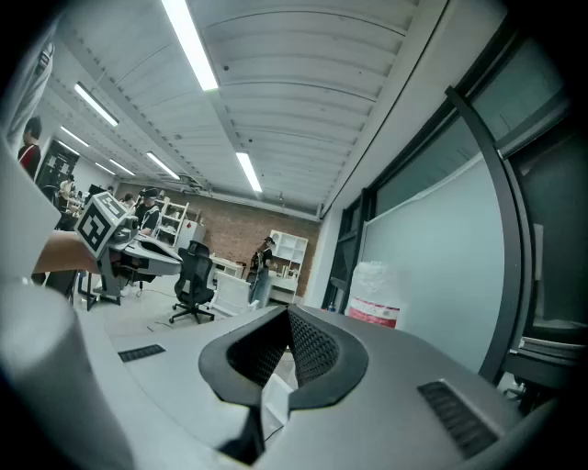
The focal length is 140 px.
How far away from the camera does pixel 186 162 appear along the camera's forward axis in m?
2.908

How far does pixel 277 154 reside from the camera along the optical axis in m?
2.230

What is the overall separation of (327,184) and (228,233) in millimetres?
3167

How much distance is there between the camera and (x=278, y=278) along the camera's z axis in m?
3.483

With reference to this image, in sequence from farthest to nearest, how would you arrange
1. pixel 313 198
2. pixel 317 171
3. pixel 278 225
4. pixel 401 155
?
pixel 278 225
pixel 313 198
pixel 317 171
pixel 401 155

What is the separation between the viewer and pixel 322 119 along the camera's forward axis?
4.449 feet

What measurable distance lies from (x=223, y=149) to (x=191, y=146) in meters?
0.859

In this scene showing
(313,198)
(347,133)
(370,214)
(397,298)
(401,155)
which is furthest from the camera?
(313,198)

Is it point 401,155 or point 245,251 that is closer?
point 401,155

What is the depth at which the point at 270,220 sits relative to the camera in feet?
13.601

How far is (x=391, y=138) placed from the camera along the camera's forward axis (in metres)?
1.062

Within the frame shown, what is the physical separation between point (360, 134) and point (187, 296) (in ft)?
9.714

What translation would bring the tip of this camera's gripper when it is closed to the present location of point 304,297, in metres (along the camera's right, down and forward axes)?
(0.343, 1.652, 3.487)

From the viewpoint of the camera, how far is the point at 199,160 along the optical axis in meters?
2.807

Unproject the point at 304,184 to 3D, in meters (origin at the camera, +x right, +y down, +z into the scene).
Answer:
(0.276, -1.128, 3.001)

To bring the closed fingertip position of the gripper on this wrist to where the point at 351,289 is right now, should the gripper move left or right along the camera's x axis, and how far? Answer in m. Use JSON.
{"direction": "right", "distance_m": 0.278}

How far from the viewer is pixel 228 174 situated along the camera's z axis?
329.1 centimetres

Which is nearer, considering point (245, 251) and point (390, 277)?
point (390, 277)

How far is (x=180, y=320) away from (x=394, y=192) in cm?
326.7

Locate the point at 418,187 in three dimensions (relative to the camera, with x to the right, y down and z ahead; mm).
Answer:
(1197, -453, 1015)

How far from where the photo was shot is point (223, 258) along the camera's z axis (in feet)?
12.869

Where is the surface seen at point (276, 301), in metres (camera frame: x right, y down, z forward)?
(-0.447, 1.840, 3.638)

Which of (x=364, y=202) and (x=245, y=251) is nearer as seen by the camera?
(x=364, y=202)

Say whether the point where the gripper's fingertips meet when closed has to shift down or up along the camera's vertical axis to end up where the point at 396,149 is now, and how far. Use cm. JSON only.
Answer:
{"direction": "up", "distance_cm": 97.6}

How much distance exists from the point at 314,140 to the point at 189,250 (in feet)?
7.202

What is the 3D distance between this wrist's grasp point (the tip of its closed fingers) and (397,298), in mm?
516

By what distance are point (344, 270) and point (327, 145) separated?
205.8cm
